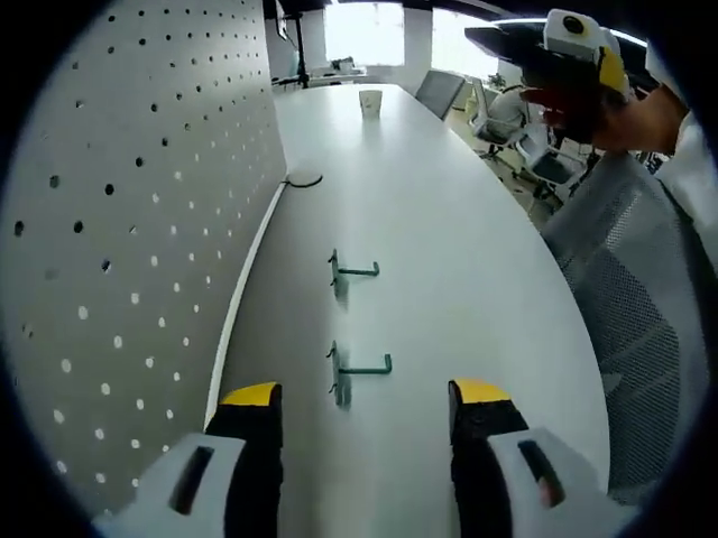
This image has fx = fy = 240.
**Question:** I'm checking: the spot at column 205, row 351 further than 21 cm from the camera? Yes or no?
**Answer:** No.

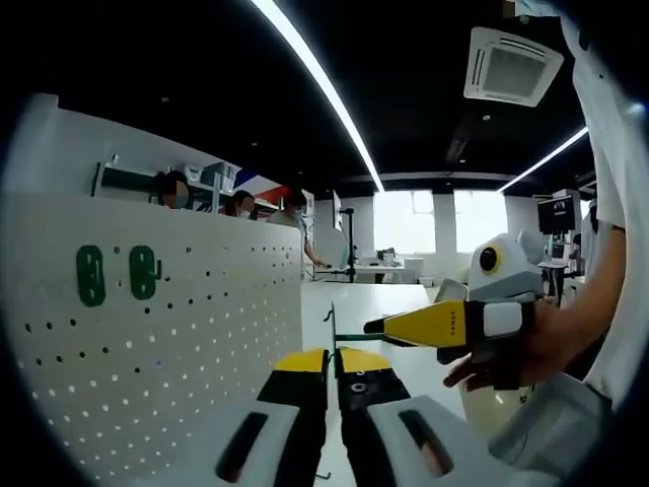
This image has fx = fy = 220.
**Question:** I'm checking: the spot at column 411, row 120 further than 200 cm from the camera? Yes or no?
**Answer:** Yes.

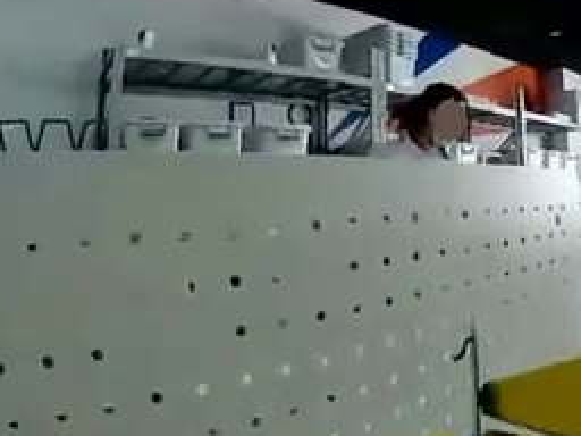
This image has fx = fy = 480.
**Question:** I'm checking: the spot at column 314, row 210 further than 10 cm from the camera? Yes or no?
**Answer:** Yes.

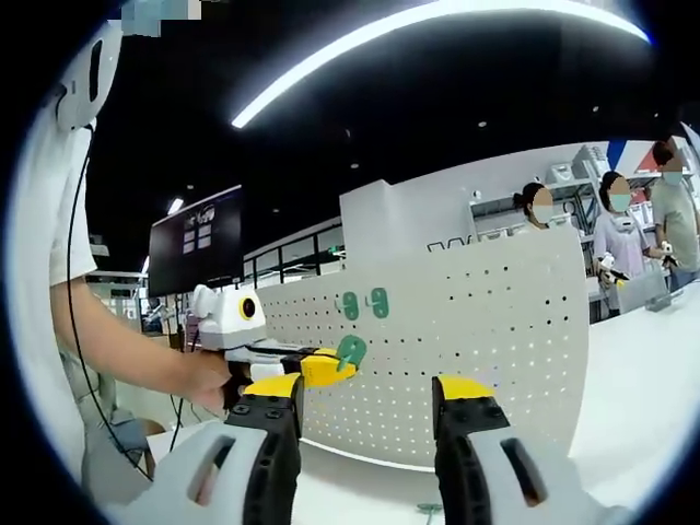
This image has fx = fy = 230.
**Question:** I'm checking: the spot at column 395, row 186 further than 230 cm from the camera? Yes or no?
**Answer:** Yes.

